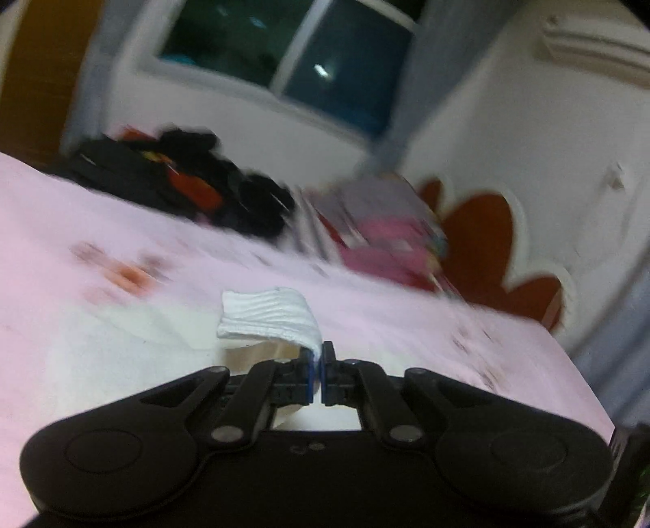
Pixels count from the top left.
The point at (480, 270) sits 137.3 centimeters from the camera.
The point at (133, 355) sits 22.2 centimeters from the camera.
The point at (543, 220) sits 114.4 centimeters from the camera.
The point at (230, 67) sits 141.8 centimeters from the camera.
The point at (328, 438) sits 6.1 centimeters from the camera.
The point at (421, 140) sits 181.9 centimeters from the camera.
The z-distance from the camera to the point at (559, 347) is 78.2 centimeters.
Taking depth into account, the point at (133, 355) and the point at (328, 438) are 23.2 centimeters apart.
